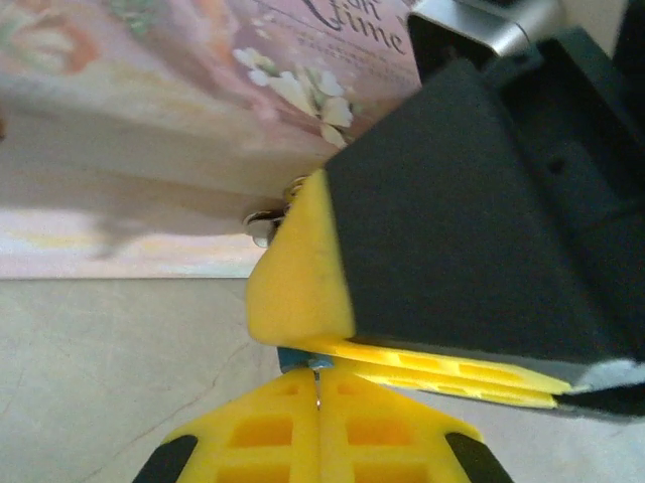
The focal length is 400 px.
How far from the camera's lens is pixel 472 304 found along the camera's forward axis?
0.187 ft

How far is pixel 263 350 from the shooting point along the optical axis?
0.527 feet

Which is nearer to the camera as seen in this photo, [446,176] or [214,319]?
[446,176]

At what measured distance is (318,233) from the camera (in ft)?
0.241

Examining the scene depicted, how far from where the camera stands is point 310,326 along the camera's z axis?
0.071 metres

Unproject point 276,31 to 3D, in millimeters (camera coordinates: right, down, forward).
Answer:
(-11, -59, 109)

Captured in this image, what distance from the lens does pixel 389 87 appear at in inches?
5.31

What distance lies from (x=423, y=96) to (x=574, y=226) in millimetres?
36

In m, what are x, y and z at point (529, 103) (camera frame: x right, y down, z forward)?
(0.040, -0.027, 0.075)

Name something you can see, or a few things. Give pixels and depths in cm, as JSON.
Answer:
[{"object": "padlock", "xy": [299, 358], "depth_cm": 9.0}, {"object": "key", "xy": [319, 390], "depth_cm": 7.9}, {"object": "pink picture-printed tin", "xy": [152, 101], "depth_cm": 7.8}]

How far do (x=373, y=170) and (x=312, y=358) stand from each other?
0.044 metres

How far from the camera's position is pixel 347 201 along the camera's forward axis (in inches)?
2.89

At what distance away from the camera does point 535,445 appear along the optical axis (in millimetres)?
234

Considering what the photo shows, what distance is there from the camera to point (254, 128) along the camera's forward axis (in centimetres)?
9.0

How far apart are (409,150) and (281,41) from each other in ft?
0.199

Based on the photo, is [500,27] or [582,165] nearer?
[582,165]

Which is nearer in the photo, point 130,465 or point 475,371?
point 475,371

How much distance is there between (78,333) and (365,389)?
3.88 inches
